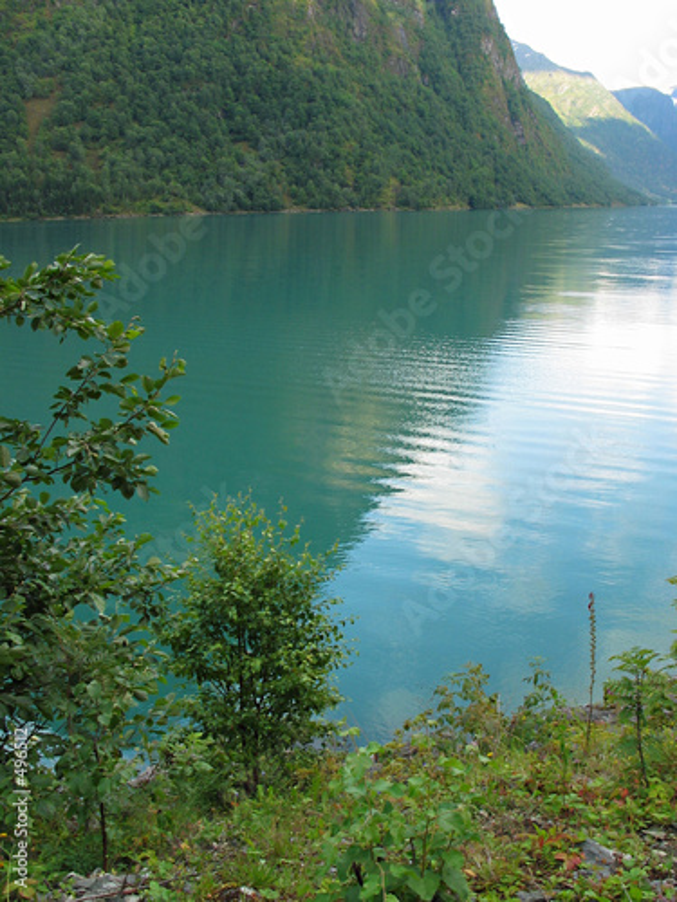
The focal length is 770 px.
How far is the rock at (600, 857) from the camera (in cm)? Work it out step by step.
Edges: (579, 847), (616, 867)
True size ≈ 25.3 cm
Apparent size = sqrt((616 - 579)^2 + (867 - 847)^2) = 42 px
Depth = focal length * true size / apparent size = 770 * 25.3 / 42 = 463.8 cm
